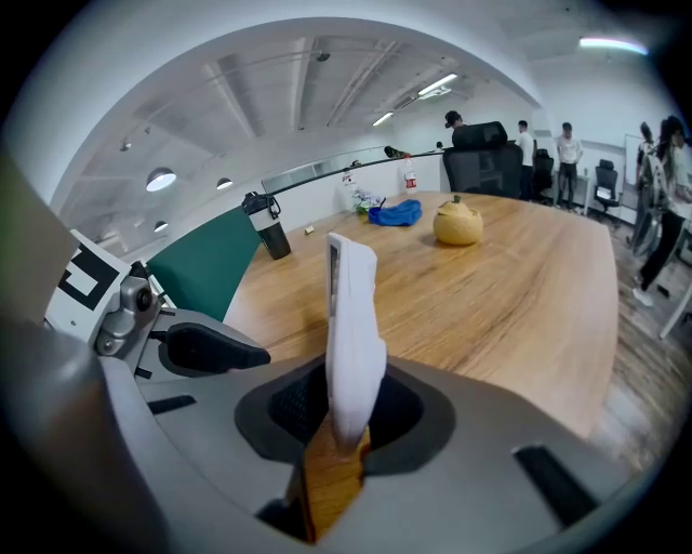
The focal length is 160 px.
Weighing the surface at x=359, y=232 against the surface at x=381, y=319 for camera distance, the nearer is the surface at x=381, y=319.
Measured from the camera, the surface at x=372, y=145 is 4728 mm away.
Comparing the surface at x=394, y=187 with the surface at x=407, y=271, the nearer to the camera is the surface at x=407, y=271.
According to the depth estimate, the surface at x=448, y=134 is 3105 mm from the camera.
